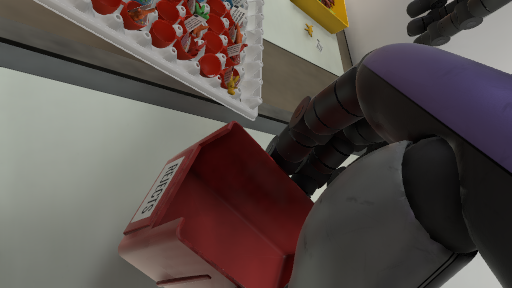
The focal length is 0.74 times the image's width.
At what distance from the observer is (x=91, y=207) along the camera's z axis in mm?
329

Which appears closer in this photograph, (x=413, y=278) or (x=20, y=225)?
(x=413, y=278)

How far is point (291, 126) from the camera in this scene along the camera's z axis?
11.12 inches

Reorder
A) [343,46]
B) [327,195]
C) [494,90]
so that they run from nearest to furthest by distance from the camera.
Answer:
[494,90], [327,195], [343,46]

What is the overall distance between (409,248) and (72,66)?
14.57 inches

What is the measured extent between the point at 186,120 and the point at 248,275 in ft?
0.63

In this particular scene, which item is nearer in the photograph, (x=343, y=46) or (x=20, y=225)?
(x=20, y=225)

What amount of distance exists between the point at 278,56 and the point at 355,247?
57.7 cm

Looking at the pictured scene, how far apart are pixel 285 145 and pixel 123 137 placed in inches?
6.75

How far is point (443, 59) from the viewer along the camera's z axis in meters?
0.15

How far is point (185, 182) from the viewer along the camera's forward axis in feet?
1.03

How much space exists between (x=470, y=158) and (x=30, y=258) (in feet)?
0.98

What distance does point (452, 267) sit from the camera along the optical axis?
122 millimetres

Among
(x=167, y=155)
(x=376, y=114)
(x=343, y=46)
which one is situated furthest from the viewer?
(x=343, y=46)

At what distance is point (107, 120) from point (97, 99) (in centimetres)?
2.2

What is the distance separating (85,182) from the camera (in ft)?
1.09

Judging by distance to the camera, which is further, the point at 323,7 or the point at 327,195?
the point at 323,7

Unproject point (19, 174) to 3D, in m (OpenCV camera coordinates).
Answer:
(-0.183, 0.024, 0.297)

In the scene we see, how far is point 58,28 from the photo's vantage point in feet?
1.27

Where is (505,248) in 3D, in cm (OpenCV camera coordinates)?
(6.0, 2.5, 9.2)

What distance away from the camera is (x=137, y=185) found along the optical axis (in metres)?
0.37

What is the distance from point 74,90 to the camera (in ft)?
1.16

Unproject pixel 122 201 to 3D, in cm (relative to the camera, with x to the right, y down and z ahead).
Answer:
(-12.2, 5.3, 35.1)
